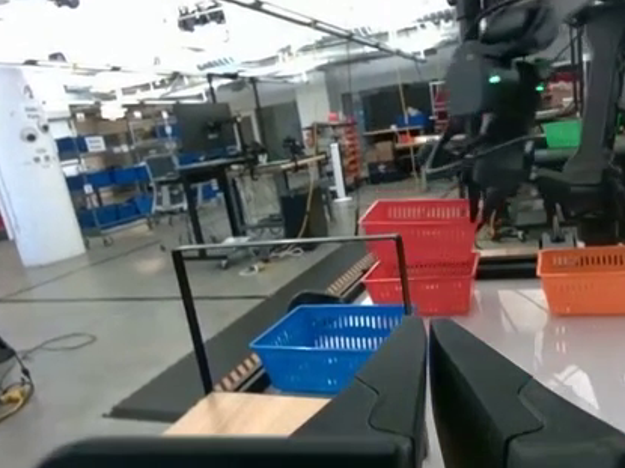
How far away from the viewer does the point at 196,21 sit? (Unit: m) I'd say 4.04 metres.
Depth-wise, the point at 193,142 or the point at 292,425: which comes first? Should be the point at 292,425.
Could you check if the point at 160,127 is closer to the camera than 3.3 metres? no
